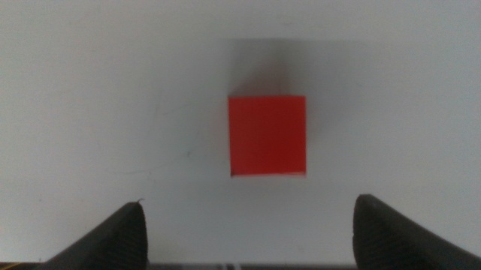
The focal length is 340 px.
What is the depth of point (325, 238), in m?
0.271
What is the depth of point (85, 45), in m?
0.244
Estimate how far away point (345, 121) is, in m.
0.258
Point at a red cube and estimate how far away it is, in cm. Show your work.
Location: (267, 136)
Opposite edges: (266, 96), (268, 174)
Apparent size = sqrt((268 - 266)^2 + (174 - 96)^2) = 78 px
Actual size: about 4.7 cm
Distance from the camera = focal length * actual size / apparent size = 340 * 4.7 / 78 = 20.5 cm
